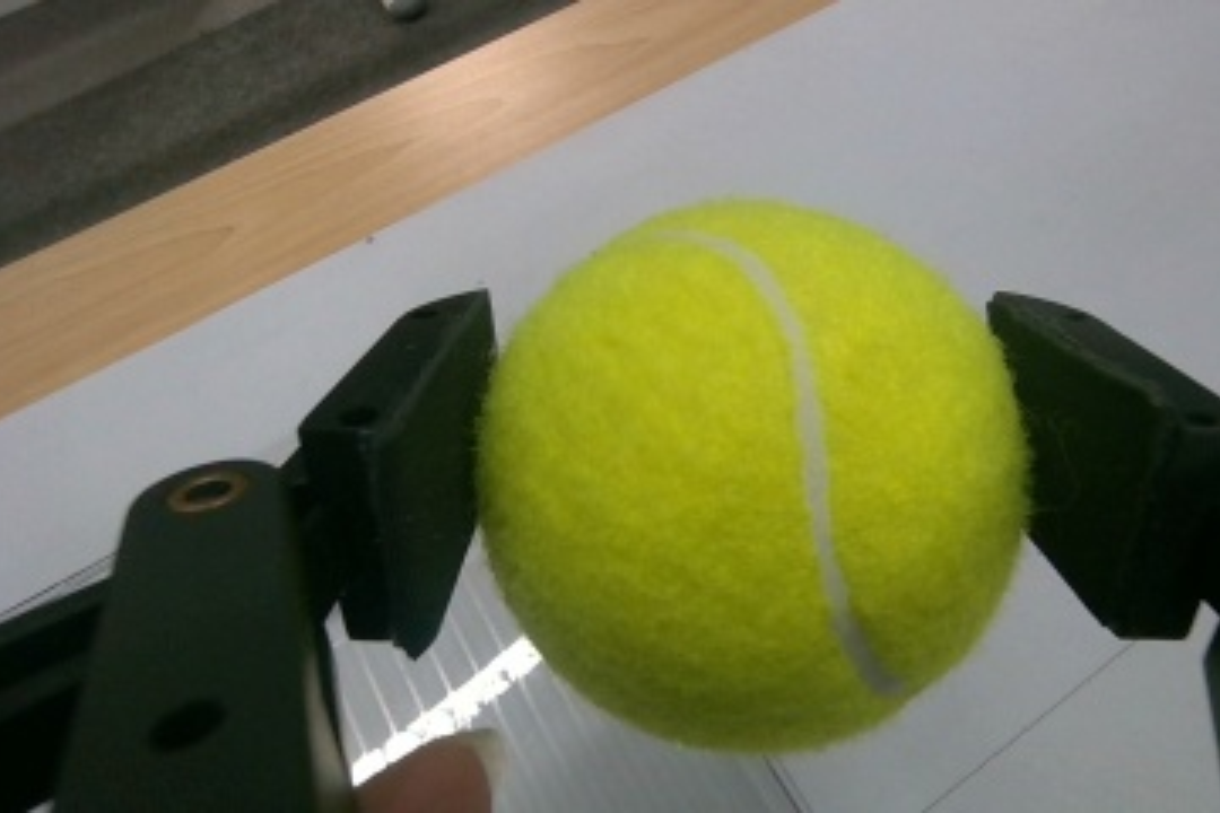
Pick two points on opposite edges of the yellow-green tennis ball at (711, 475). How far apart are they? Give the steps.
True size ≈ 6.8 cm
Endpoints: (479, 475), (1025, 475)
Apparent size = 1025 − 479 = 546 px
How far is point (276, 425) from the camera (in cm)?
28.1
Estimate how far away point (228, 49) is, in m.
1.338
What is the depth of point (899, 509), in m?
0.079
